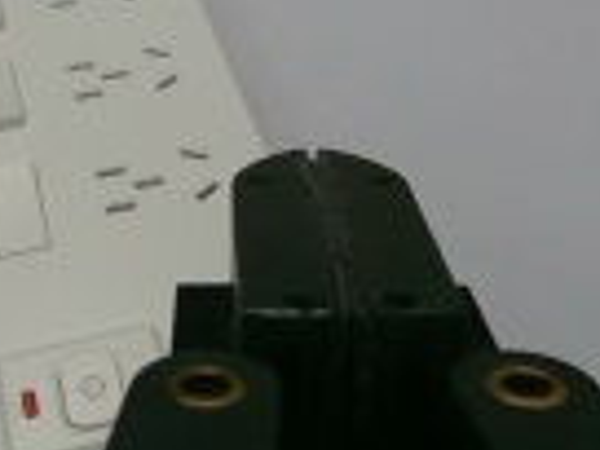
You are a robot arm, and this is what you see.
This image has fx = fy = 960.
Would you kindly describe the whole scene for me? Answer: A dark gripper with its jaws together reaches up from the bottom of the view. To the left is a white power strip with groups of slots and a power button, and the rest of the background is a plain grey surface. The picture is slightly blurry.
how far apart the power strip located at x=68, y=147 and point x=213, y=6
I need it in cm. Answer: 10.6 cm
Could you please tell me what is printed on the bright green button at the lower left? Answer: The button is white, with a power symbol.
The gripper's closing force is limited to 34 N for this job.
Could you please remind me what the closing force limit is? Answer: 34 N
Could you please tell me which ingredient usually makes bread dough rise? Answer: Yeast
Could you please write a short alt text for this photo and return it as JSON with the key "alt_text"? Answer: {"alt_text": "A dark gripper with closed jaws in front of a white power strip on a plain grey surface"}
